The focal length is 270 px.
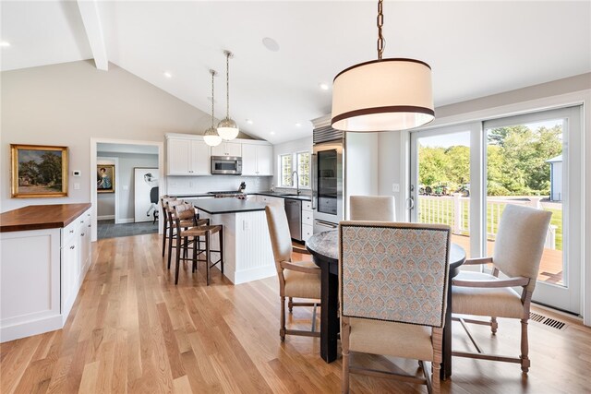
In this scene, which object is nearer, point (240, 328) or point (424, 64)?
point (424, 64)

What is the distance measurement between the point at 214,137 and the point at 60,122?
345cm

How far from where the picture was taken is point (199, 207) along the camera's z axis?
3.80 metres

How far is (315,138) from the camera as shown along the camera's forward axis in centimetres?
454

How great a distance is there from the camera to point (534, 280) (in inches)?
67.2

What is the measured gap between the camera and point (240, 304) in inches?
108

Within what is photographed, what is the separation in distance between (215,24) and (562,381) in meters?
4.58

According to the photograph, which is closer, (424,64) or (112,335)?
(424,64)

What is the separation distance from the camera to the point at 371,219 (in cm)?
278

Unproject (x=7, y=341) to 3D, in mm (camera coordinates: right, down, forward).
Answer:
(-2233, 1125, 2107)

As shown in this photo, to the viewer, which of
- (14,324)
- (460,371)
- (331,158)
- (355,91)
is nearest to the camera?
(355,91)

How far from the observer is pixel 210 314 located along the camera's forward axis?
2561 millimetres

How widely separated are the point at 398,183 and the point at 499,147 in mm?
1223

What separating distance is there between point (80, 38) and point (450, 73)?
5.58 meters

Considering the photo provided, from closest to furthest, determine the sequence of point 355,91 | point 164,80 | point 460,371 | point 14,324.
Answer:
point 355,91
point 460,371
point 14,324
point 164,80

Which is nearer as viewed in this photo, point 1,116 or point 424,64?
point 424,64

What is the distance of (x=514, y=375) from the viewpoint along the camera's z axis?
5.74 feet

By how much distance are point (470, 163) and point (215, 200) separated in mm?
3735

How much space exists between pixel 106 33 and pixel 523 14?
5.48 meters

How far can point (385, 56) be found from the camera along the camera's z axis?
292 cm

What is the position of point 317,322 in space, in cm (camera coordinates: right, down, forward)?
(19, 112, 243)

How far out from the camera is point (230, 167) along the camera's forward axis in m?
6.76

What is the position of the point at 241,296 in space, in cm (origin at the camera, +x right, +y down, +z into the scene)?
(-59, 109, 296)
